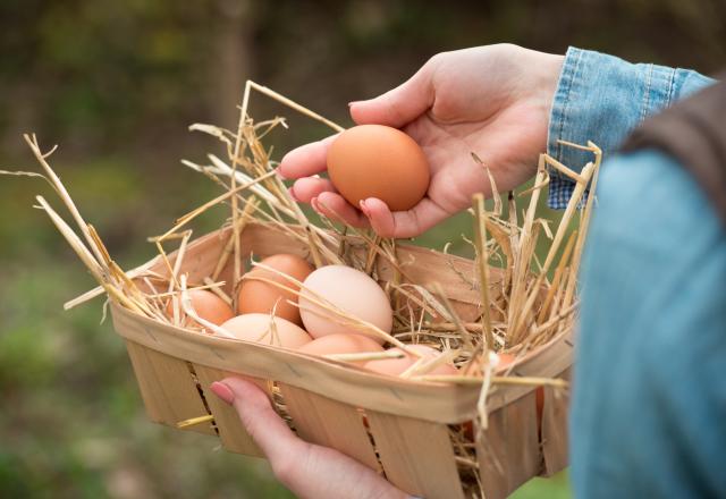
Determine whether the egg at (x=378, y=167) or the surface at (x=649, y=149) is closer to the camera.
That's the surface at (x=649, y=149).
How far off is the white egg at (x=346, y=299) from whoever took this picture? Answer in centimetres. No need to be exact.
79cm, roughly.
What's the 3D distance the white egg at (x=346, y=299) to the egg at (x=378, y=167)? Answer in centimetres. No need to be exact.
That's roughly 8cm.
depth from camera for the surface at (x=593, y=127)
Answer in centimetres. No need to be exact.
Maybe 81cm.
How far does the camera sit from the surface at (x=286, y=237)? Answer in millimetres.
Looks like 865mm.
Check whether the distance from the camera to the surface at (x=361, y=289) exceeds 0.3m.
Yes.
